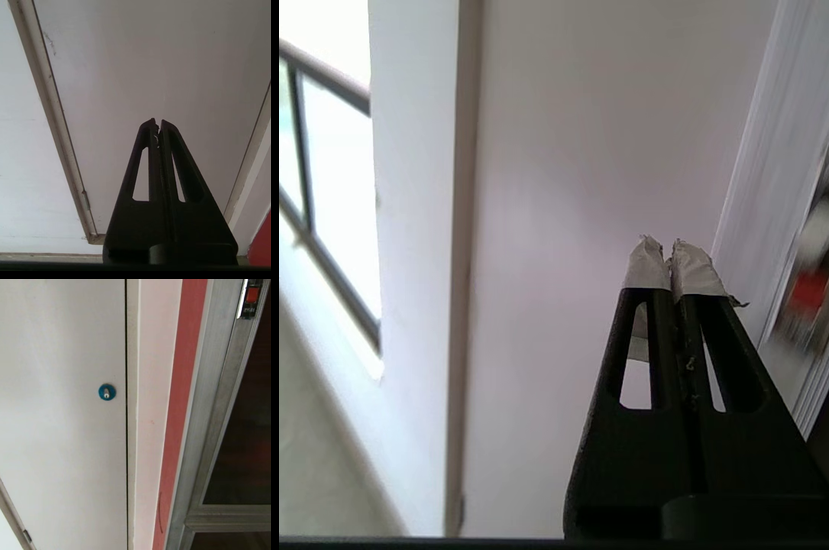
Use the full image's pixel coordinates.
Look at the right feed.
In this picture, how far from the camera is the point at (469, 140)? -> 36.4 inches.
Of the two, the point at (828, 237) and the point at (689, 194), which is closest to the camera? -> The point at (828, 237).
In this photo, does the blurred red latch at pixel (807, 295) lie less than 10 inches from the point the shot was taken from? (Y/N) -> Y.
